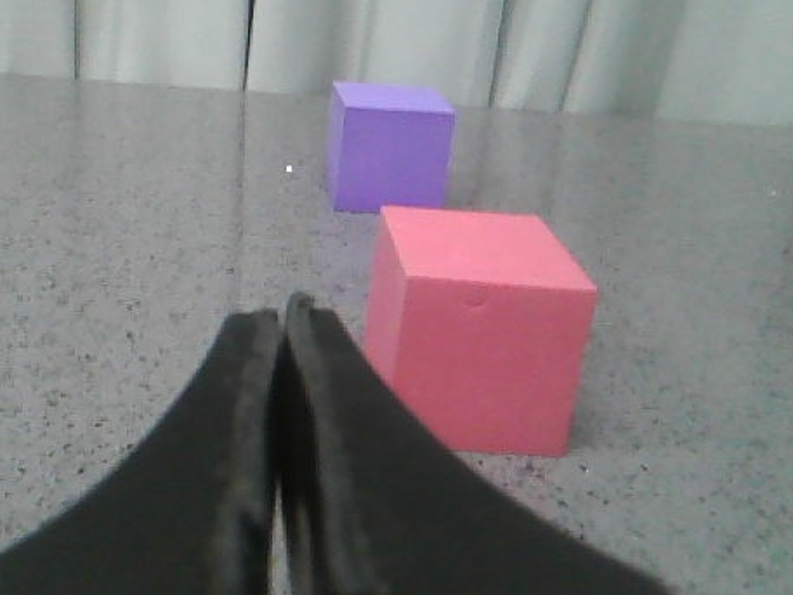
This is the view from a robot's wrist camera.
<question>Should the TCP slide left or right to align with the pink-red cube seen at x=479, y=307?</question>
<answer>right</answer>
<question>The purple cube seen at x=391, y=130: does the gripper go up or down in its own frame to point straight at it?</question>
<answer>down</answer>
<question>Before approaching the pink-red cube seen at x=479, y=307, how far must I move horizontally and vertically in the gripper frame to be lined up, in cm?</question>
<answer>right 6.5, then down 6.1</answer>
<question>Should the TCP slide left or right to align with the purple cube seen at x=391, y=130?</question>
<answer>right</answer>
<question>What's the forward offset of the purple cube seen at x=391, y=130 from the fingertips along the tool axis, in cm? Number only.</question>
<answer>34.4</answer>
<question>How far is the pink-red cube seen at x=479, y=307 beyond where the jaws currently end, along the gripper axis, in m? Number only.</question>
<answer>0.137</answer>
